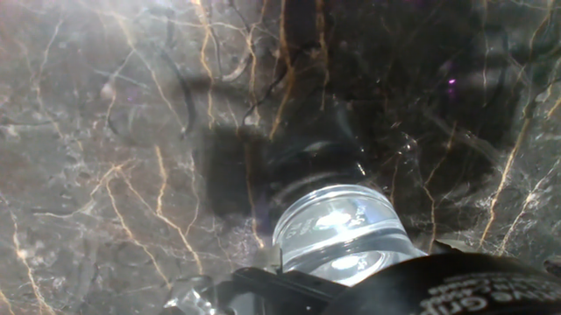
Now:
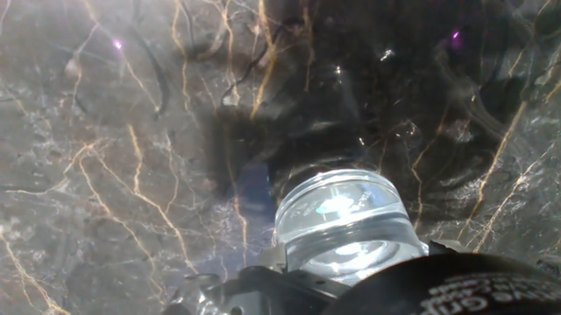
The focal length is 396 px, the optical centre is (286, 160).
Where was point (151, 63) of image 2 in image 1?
[180, 86]
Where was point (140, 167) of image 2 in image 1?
[164, 188]
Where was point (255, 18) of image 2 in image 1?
[276, 43]
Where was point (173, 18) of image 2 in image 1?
[203, 44]
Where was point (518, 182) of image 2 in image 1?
[528, 200]
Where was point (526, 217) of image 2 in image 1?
[538, 236]
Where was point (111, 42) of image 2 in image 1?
[145, 66]
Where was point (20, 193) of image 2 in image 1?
[47, 216]
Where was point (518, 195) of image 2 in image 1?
[529, 213]
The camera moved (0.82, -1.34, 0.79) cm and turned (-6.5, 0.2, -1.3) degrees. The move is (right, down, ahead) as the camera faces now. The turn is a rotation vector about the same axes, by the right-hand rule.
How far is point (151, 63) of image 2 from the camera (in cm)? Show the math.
In image 1: (180, 86)
Lens distortion: small
Without the rotation = (180, 86) rotated by (6.5, -0.2, 1.3) degrees = (178, 36)
Parallax in x = 178 - 151 = 27 px
Pixels from centre = 178 - 286 = -108 px
Depth = (focal length * move right - pixels from centre * move ahead) / parallax = (396 * 0.82 - (-108) * 0.79) / 27 = (324.72 - (-85.32)) / 27 = 410.04 / 27 = 15.2 cm
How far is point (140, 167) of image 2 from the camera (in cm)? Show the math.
In image 1: (164, 188)
Lens distortion: small
Without the rotation = (164, 188) rotated by (6.5, -0.2, 1.3) degrees = (163, 140)
Parallax in y = 140 - 167 = -27 px
Pixels from centre = 140 - 160 = -20 px
Depth = (focal length * move down - pixels from centre * move ahead) / parallax = (396 * (-1.34) - (-20) * 0.79) / (-27) = (-530.64 - (-15.8)) / (-27) = -514.84 / (-27) = 19.1 cm
